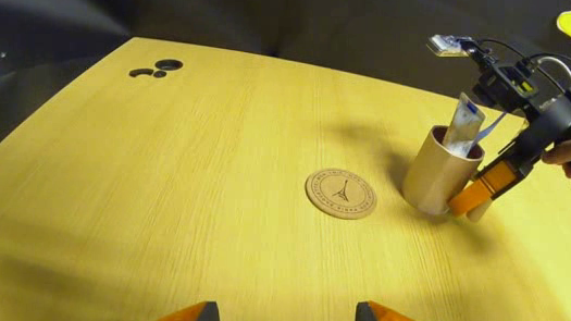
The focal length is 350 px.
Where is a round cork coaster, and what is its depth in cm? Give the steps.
Pixel: (342, 193)
Endpoints: (305, 182), (375, 205)
Span in the image = √((375 - 305)² + (205 - 182)²) = 74 px
True span ≈ 8.8 cm
Distance from the camera = focal length × true span / span in the image = 350 × 8.8 / 74 = 41.6 cm
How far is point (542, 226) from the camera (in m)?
0.41
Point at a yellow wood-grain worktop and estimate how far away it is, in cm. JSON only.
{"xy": [165, 212], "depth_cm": 32.0}
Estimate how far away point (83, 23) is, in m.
0.54
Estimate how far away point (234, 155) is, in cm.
41.9
